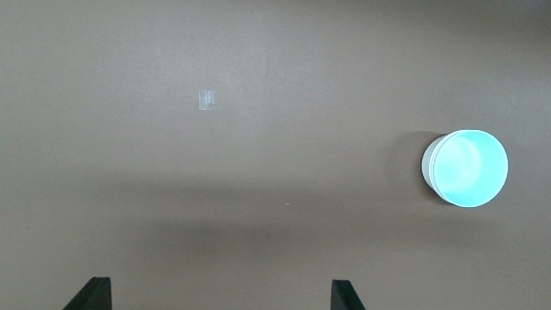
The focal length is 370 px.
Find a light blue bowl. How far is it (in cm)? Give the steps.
Position in the image: (466, 161)
Endpoints: (464, 130), (464, 206)
Size in the image = 206 - 130 = 76 px
Real size ≈ 12.1 cm
Distance from the camera = focal length · real size / size in the image = 370 · 12.1 / 76 = 58.9 cm
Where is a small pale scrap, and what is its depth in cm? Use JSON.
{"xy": [206, 95], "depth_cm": 58.4}
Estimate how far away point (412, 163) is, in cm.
61.4
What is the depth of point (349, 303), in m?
0.127
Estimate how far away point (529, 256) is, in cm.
64.1
